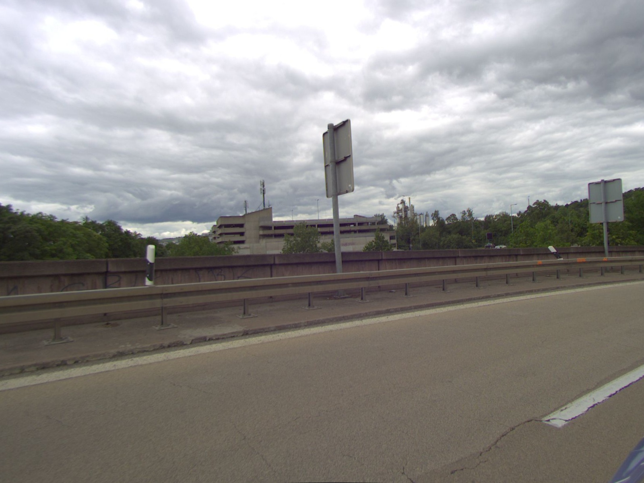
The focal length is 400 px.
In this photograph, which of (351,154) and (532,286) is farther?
(532,286)

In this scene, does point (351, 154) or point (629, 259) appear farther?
point (629, 259)

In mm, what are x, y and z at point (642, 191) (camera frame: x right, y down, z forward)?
(41902, -6319, 50674)

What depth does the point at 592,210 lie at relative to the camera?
15.9 meters

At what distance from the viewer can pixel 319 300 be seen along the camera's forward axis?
835cm

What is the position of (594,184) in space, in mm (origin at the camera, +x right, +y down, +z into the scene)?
(11066, -2242, 15788)

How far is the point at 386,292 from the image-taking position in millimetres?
9481

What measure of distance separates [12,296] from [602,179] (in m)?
18.5

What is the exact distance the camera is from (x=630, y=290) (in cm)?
1023

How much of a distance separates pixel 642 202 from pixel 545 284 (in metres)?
53.9

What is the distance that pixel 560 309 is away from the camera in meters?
7.68

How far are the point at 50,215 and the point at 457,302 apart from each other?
5899 centimetres

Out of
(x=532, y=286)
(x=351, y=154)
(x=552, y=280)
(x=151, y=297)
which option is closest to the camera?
(x=151, y=297)

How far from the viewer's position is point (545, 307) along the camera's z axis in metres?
7.96

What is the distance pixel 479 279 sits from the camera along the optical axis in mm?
11900

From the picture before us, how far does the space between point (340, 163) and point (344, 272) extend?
243cm

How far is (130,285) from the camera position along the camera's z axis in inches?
266

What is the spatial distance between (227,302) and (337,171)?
12.2 feet

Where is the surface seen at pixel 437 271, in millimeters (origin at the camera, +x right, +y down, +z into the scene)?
(2732, 690, 9311)

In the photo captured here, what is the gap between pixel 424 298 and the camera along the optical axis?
28.2 feet

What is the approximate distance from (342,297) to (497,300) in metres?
3.48

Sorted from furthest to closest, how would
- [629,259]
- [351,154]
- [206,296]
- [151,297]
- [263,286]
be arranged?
[629,259] > [351,154] > [263,286] > [206,296] > [151,297]

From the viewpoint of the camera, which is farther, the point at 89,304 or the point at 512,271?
the point at 512,271
